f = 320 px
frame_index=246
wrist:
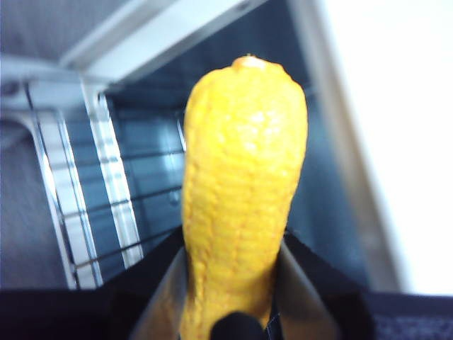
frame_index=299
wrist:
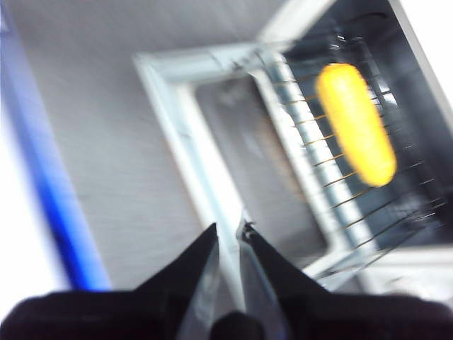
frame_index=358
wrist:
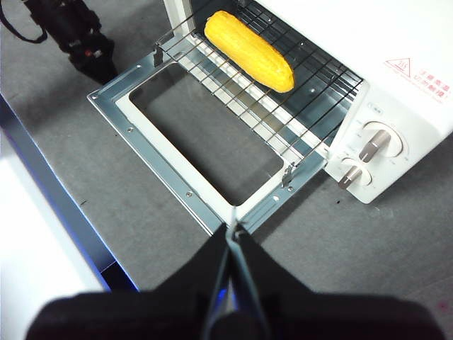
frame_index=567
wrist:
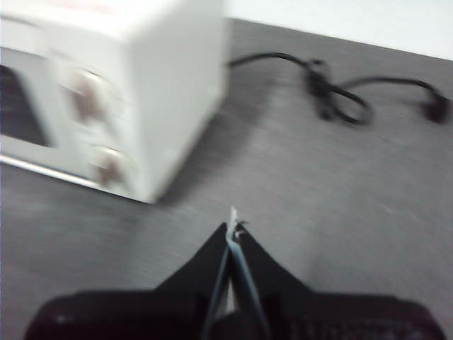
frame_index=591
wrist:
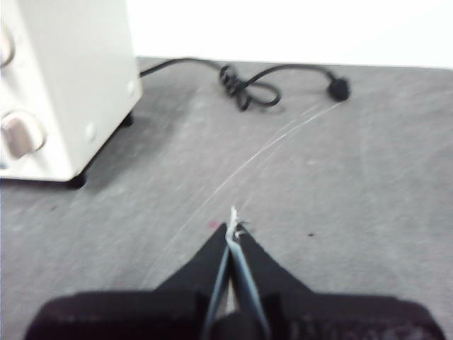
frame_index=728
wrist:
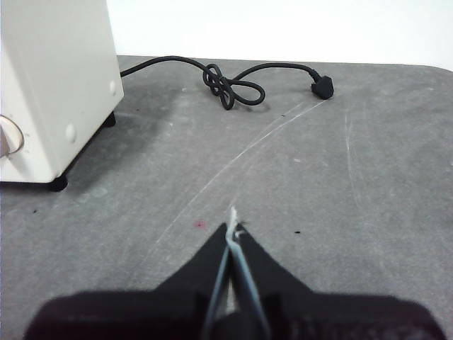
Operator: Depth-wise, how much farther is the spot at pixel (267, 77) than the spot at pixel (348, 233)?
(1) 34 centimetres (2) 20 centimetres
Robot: (1)
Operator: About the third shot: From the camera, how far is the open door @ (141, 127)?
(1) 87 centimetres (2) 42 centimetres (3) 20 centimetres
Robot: (2)
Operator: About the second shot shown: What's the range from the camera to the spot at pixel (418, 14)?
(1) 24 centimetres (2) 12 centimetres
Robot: (1)
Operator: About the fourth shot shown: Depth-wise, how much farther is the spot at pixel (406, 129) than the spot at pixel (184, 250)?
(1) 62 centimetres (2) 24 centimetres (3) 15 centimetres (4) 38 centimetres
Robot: (3)
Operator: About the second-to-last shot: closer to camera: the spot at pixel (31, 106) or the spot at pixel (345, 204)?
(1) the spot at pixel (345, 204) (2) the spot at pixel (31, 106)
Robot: (2)
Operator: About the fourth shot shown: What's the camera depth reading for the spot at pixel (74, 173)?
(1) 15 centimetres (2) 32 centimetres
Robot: (2)
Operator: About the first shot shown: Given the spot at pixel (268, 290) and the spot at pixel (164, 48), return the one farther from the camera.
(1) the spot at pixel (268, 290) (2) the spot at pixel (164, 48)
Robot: (2)
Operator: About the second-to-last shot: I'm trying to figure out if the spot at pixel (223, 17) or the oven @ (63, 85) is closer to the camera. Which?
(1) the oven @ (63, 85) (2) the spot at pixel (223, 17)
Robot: (1)
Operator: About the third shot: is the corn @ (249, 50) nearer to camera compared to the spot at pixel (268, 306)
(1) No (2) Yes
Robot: (1)
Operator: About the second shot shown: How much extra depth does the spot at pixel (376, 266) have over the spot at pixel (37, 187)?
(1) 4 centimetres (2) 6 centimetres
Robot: (2)
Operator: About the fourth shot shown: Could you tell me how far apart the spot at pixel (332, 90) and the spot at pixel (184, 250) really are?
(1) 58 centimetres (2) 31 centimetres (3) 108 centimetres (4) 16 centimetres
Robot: (2)
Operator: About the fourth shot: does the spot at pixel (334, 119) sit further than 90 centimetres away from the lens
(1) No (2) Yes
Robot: (1)
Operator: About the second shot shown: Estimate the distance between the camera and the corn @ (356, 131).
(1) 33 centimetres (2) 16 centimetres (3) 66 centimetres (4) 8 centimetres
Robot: (1)
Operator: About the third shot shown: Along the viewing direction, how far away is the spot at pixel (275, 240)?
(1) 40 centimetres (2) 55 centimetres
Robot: (1)
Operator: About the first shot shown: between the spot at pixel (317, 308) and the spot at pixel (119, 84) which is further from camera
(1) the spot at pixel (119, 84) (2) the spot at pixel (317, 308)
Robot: (1)
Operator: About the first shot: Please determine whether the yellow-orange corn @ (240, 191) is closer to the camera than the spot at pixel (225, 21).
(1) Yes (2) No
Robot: (1)
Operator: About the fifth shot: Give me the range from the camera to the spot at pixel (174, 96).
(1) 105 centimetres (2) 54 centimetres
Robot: (2)
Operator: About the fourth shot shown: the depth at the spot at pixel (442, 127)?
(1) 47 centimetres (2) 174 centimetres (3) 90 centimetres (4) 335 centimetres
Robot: (1)
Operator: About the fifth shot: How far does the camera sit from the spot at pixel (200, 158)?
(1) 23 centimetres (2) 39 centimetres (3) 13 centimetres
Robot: (2)
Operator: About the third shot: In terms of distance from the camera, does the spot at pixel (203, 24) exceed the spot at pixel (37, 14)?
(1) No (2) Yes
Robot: (2)
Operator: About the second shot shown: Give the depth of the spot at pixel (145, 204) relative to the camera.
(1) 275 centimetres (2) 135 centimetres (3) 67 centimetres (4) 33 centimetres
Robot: (4)
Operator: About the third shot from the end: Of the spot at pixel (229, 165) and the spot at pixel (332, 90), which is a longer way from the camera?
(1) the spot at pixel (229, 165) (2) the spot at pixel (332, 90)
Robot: (2)
